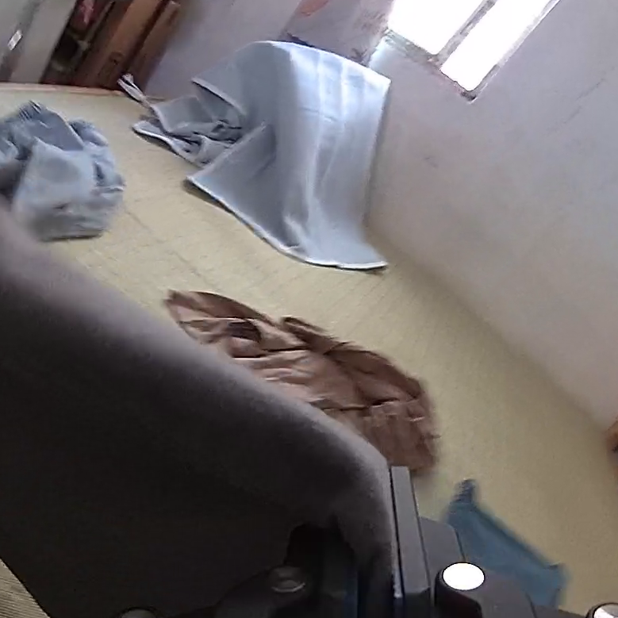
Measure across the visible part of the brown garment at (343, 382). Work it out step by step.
Physical size ≈ 42.3 cm
Edges: (202, 292), (435, 441)
Size in pixels = √((435 - 202)² + (441 - 292)²) = 277 px
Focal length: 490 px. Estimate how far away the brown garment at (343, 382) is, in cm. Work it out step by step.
Depth = focal length · physical size / size in pixels = 490 · 42.3 / 277 = 74.8 cm
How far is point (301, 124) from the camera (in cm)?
112.9
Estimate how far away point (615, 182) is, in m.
1.36
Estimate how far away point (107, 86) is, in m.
1.38
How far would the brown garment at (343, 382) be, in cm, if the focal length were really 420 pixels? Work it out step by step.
Depth = focal length · physical size / size in pixels = 420 · 42.3 / 277 = 64.1 cm
